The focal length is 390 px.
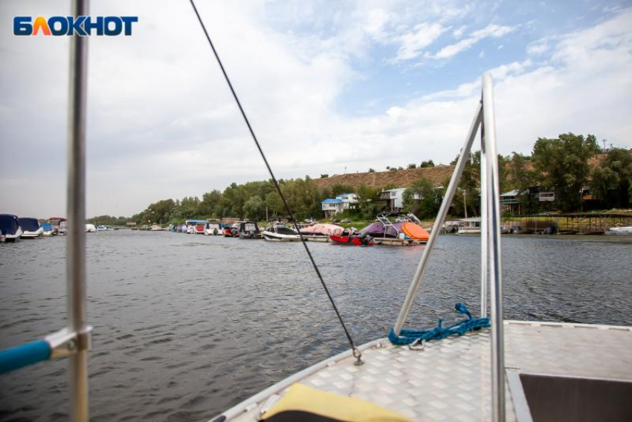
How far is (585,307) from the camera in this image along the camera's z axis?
14852 mm

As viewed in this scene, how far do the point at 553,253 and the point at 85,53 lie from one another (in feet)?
130

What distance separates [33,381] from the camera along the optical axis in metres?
7.99

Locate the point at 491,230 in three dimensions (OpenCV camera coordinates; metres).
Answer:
(1.29, 0.15, 2.85)

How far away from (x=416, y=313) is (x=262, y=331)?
5.45 meters

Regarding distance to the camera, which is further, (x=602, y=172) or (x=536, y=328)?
(x=602, y=172)

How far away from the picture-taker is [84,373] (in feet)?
5.92

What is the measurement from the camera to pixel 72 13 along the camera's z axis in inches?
72.7

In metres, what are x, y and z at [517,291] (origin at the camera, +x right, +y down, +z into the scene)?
(9.37, 3.75, 17.95)

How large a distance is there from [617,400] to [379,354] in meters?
2.65

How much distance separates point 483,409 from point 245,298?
14103mm

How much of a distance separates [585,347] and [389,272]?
1993 centimetres

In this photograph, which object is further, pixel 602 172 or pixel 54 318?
pixel 602 172

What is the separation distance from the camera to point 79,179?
1.73 m

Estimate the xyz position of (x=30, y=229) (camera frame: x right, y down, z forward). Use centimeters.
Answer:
(-4977, 317, 6731)

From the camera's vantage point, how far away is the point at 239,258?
35.1 metres

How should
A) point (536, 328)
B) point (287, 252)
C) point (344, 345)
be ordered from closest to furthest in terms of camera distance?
point (536, 328), point (344, 345), point (287, 252)

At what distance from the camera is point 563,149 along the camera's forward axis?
229 ft

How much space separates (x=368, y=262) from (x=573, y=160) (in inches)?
2267

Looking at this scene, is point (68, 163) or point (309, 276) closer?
point (68, 163)

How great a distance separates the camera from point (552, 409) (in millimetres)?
4352

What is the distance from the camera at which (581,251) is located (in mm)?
35312

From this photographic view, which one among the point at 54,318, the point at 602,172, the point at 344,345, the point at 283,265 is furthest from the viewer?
the point at 602,172
